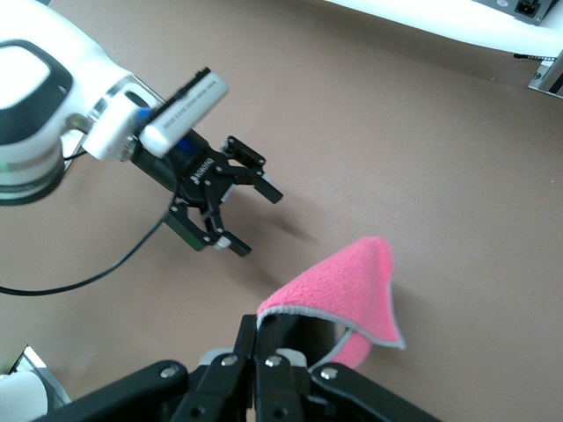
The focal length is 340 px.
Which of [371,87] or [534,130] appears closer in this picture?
[534,130]

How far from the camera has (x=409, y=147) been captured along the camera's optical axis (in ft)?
1.830

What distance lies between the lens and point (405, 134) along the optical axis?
0.565 meters

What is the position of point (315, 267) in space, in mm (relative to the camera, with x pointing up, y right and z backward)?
(-35, 20, -213)

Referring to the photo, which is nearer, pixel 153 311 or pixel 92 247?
pixel 153 311

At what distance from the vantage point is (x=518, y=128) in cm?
51.2

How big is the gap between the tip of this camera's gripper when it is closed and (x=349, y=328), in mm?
74

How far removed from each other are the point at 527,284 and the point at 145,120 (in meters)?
0.532

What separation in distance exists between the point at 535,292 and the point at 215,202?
44.8 cm

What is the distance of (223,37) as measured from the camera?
734 millimetres

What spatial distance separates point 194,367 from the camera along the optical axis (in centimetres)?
59.3

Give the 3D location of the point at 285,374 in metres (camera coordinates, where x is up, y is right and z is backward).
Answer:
(-0.053, 0.001, -0.110)

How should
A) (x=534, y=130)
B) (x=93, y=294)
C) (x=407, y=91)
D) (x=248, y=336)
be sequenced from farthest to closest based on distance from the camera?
(x=93, y=294)
(x=407, y=91)
(x=534, y=130)
(x=248, y=336)

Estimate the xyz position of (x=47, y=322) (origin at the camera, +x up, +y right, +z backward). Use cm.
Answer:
(-23.5, -50.7, -72.2)

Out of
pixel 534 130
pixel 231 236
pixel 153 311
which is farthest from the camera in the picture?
pixel 153 311

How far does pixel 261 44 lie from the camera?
0.698 m

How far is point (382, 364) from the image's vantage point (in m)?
0.502

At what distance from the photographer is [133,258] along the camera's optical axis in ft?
2.246

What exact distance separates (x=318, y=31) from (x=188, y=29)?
313 millimetres

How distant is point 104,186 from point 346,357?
2.310 ft

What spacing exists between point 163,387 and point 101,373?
0.683 metres

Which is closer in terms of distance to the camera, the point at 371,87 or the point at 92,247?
the point at 371,87

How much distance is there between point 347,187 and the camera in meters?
0.577

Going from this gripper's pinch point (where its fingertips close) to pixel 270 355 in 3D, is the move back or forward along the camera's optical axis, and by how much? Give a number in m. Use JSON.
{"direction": "back", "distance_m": 0.041}

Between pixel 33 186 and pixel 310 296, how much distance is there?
352 mm

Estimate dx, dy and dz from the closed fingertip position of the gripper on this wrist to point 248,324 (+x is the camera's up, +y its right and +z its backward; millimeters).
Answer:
(11, -5, 16)

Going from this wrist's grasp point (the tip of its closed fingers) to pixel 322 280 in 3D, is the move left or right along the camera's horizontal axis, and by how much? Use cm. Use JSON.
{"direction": "right", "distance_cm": 3.3}
